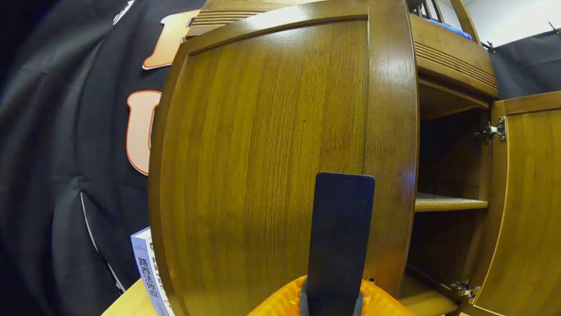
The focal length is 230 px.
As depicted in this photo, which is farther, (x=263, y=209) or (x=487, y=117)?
(x=487, y=117)

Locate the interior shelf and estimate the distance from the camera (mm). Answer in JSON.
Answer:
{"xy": [448, 201], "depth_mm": 296}

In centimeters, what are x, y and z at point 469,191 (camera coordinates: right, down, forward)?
(37.6, 7.4, 33.8)

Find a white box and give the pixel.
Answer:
(148,272)

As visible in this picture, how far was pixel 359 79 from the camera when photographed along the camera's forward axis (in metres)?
0.15

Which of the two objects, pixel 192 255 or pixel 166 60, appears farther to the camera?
pixel 166 60

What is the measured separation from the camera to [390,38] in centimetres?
13.5

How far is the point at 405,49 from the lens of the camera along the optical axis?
128mm

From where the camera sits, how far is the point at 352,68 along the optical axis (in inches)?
5.96

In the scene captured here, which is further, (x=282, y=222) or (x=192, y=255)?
(x=192, y=255)

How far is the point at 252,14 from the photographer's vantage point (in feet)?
0.89

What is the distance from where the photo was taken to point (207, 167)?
0.649 ft

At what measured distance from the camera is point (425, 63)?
27.5 cm

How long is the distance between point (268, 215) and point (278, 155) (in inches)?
2.03

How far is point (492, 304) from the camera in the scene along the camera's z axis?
195 millimetres

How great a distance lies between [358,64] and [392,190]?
10.6cm

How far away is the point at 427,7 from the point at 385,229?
837 millimetres

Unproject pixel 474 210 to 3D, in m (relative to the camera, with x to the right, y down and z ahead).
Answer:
(0.376, 0.117, 0.316)

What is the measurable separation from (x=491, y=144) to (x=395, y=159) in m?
0.35
